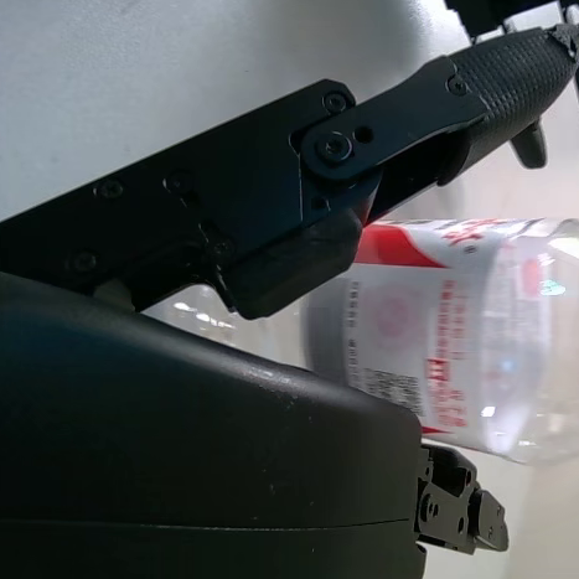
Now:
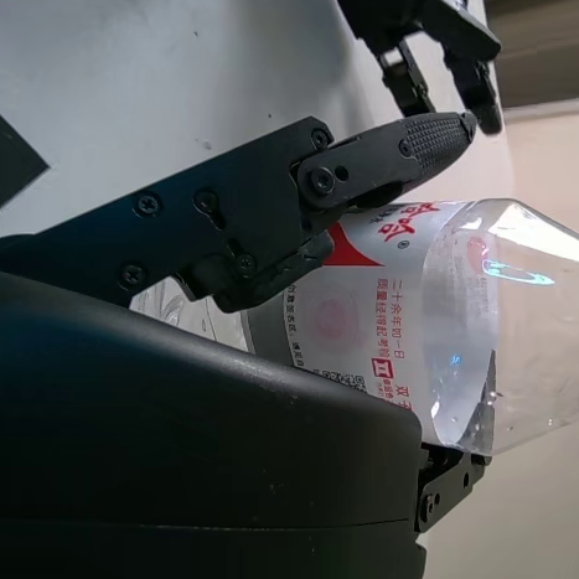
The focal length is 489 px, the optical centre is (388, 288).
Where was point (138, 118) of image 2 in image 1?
[75, 79]
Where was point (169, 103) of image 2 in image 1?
[142, 65]
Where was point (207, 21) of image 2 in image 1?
out of view
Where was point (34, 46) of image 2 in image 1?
out of view
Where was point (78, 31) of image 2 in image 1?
out of view
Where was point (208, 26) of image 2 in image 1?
out of view
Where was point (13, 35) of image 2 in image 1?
out of view
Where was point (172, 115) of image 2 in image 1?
[147, 86]
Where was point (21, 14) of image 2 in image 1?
out of view
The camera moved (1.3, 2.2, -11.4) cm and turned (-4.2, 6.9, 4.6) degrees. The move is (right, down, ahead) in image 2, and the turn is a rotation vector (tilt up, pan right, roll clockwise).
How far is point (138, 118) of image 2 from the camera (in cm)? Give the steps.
Match in image 1: (75, 79)
Lens distortion: small
With the camera's turn undone = (75, 79) rotated by (4.2, -6.9, -4.6) degrees = (-49, 45)
Shift in x = -49 − 138 = -187 px
Pixels from centre = -49 − 388 = -437 px
Depth = (focal length × move right − pixels from centre × move ahead) ÷ shift = (489 × 1.3 − (-437) × (-11.4)) ÷ (-187) = (635.7 − 4981.8) ÷ (-187) = -4346.1 ÷ (-187) = 23.2 cm
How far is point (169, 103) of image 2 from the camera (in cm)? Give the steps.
Match in image 1: (142, 65)
Lens distortion: small
With the camera's turn undone = (142, 65) rotated by (4.2, -6.9, -4.6) degrees = (30, 26)
Shift in x = 30 − 169 = -139 px
Pixels from centre = 30 − 388 = -358 px
Depth = (focal length × move right − pixels from centre × move ahead) ÷ shift = (489 × 1.3 − (-358) × (-11.4)) ÷ (-139) = (635.7 − 4081.2) ÷ (-139) = -3445.5 ÷ (-139) = 24.8 cm
